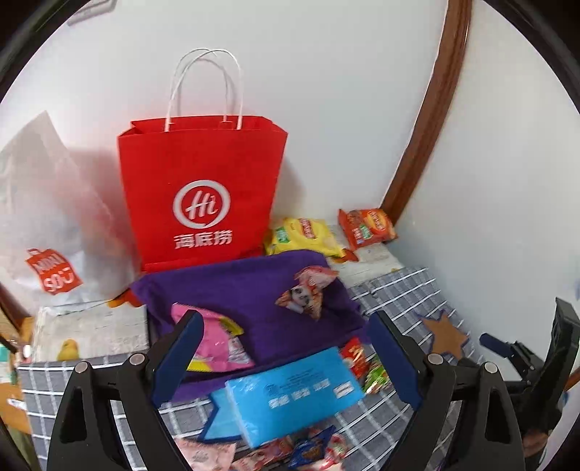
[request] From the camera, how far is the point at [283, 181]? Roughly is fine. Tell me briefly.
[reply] Close to 473 millimetres.
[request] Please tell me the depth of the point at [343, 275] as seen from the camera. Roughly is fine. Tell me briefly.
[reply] The camera is 481 millimetres from the point at [343, 275].
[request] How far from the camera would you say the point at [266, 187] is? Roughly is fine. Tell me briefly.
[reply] 332 millimetres or so.
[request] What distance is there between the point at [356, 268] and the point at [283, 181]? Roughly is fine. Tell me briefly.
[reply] It comes to 264 millimetres.
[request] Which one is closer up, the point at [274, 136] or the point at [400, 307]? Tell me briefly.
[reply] The point at [274, 136] is closer.
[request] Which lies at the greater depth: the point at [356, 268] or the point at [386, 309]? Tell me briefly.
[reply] The more distant is the point at [356, 268].
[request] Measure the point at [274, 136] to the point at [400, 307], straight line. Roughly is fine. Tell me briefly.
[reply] 417 millimetres
